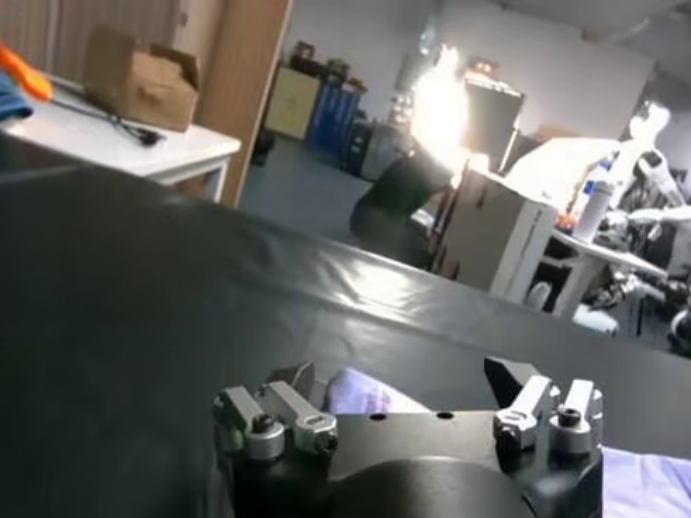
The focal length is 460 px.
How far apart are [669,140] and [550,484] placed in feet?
25.089

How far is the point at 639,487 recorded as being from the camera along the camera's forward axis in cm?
24.4

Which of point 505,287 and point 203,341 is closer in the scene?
point 203,341

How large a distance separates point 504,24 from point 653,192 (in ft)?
15.465

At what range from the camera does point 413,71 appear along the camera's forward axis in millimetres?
6515

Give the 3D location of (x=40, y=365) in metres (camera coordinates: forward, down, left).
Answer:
(0.261, 0.057, 0.164)

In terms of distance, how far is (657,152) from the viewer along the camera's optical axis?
8.349 feet

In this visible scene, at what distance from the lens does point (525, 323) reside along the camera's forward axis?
54.4 cm

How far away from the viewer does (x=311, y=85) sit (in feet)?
22.502

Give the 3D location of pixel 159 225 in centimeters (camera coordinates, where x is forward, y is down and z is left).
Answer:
(48.5, -3.3, 18.7)

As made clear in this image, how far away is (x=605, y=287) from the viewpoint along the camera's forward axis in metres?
2.259

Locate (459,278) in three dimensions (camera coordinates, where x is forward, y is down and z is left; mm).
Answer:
(1671, 70, -421)

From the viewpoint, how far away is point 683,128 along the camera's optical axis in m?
6.014

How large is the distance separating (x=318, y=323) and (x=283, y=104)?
281.05 inches

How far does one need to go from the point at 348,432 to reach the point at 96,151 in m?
0.673

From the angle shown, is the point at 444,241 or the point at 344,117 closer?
the point at 444,241

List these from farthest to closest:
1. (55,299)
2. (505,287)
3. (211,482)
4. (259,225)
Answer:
(505,287)
(259,225)
(55,299)
(211,482)

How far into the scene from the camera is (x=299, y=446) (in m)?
0.154

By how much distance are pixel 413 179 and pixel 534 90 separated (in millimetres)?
4924

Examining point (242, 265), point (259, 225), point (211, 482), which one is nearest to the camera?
point (211, 482)

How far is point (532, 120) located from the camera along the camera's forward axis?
6581 mm

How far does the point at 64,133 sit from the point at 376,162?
6.315m

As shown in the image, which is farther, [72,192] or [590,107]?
[590,107]
